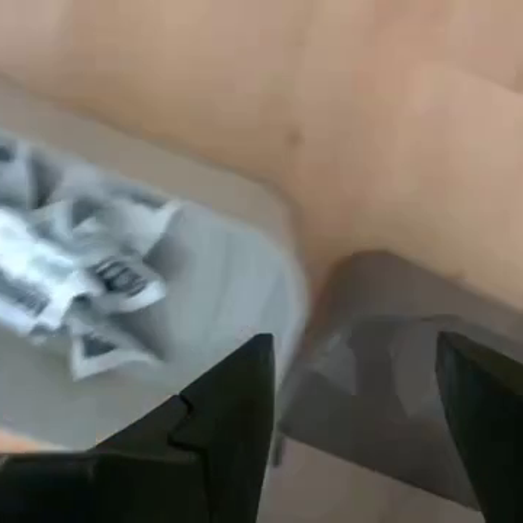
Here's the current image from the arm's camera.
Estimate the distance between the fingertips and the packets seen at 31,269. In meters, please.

The packets seen at 31,269 is 0.162 m away.

